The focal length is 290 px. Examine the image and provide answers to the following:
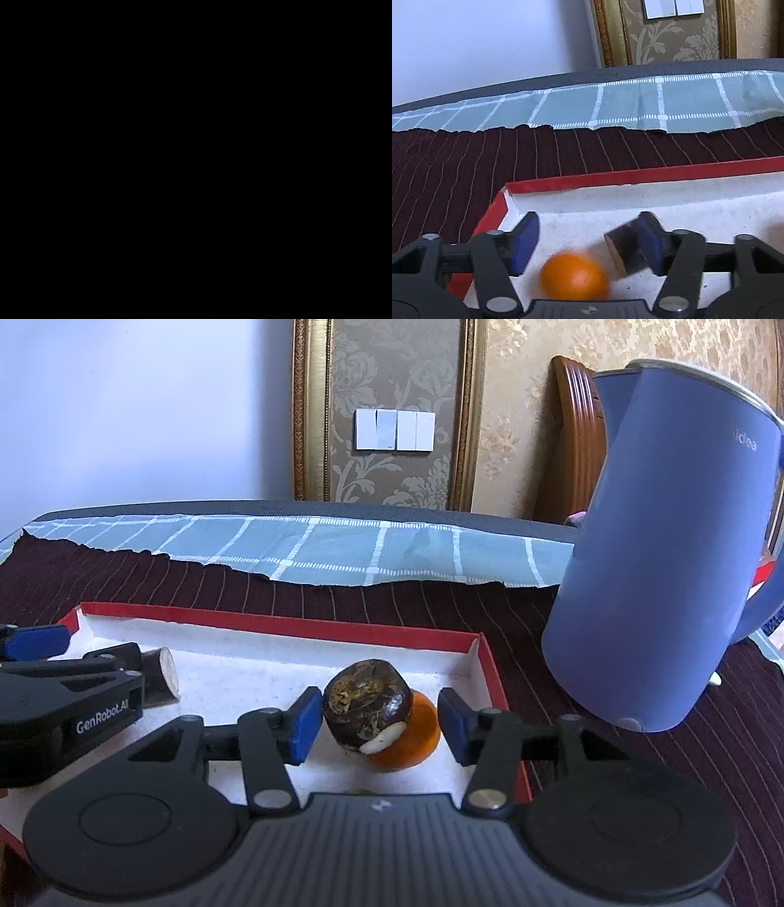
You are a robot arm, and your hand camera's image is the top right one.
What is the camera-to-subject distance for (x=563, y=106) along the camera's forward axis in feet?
1.38

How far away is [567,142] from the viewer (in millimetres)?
335

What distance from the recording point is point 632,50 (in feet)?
2.37

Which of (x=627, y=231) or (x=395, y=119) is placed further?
(x=395, y=119)

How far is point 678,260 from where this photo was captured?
0.270 ft

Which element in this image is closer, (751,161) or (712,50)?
(751,161)

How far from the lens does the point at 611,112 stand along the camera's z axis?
15.16 inches

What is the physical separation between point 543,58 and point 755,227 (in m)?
0.74

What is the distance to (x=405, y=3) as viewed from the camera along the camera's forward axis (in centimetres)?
64.1

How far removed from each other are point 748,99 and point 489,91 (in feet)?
1.53

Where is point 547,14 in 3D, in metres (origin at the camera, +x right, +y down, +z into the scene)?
(-0.110, -0.393, 0.729)

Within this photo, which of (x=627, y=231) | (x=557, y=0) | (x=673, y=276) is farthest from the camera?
(x=557, y=0)

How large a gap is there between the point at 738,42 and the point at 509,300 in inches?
38.03

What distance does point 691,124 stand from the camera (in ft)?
1.07

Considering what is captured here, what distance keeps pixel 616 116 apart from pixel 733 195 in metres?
0.20

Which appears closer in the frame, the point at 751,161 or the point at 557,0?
the point at 751,161

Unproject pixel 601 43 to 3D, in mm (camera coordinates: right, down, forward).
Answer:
(33, -286, 688)

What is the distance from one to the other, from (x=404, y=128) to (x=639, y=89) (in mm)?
438

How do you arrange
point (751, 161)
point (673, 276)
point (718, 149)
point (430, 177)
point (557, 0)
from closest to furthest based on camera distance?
point (673, 276) < point (751, 161) < point (718, 149) < point (430, 177) < point (557, 0)

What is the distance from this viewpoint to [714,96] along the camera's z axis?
0.37 meters

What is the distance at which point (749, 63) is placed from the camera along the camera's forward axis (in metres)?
0.44

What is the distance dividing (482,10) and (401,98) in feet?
1.27

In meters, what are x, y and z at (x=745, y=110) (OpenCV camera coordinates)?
(0.201, -0.061, 0.331)
